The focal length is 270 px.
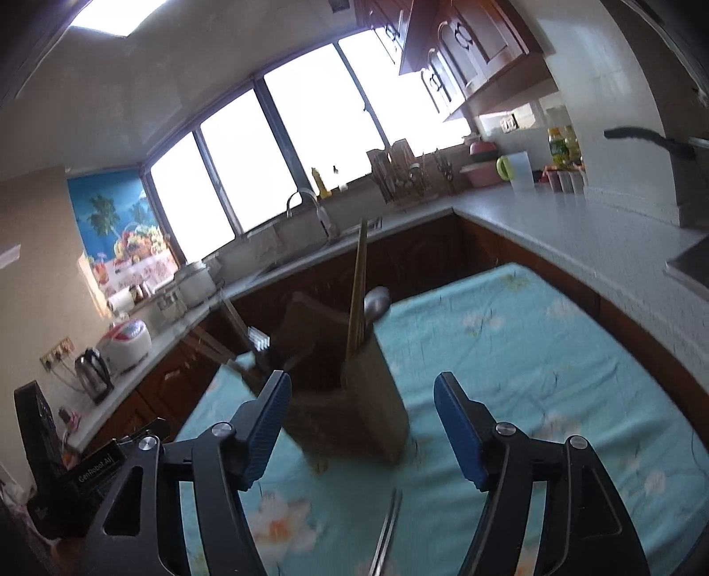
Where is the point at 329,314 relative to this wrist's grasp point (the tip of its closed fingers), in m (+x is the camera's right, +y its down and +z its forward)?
(-0.031, -0.027, 0.139)

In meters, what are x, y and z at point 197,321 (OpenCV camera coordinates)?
(-0.891, 0.096, 1.306)

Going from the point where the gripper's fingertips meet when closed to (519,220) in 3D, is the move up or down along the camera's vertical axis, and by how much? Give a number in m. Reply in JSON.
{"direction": "up", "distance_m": 0.257}

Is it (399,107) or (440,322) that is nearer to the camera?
(440,322)

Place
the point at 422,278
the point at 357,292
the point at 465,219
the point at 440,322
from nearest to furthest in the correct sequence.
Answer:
the point at 357,292
the point at 440,322
the point at 465,219
the point at 422,278

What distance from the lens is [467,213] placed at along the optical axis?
0.911 metres

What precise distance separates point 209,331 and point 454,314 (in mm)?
1378

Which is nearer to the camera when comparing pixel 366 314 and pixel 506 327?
pixel 366 314

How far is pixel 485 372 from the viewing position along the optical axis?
318mm

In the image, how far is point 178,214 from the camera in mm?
1939

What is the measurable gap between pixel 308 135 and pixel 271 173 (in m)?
0.394

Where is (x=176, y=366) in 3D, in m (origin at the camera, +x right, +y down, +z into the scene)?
(-0.890, 0.298, 1.077)

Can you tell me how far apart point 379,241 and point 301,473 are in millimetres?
1070

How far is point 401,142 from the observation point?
1.423 m

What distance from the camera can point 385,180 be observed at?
1.422m

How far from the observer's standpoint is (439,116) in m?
1.379

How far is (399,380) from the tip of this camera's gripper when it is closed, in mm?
265

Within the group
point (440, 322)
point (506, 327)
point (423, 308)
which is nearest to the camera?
point (506, 327)

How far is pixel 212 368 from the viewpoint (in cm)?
131.1

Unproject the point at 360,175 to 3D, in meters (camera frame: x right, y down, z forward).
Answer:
(0.002, -0.889, 1.737)

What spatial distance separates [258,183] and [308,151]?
45.5 centimetres

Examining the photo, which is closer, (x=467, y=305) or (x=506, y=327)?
(x=506, y=327)

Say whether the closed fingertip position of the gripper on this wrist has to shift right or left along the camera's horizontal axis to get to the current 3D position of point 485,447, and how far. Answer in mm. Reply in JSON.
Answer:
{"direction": "right", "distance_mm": 37}

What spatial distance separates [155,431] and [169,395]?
3.680 ft

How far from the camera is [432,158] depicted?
1.379 meters

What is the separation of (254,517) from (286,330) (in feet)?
0.784

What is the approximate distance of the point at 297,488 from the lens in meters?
0.265
